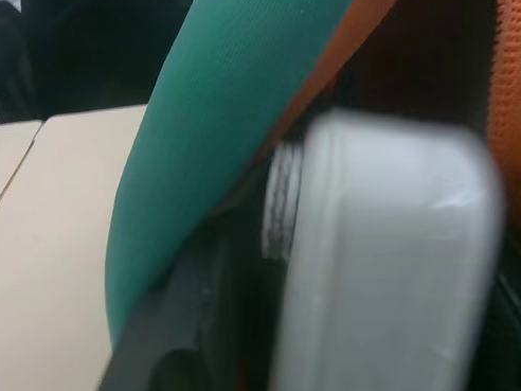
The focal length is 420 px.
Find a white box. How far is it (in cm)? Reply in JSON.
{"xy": [378, 296], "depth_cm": 5.9}
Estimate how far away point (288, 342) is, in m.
0.06
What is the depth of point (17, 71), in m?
0.86
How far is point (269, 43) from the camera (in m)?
0.06
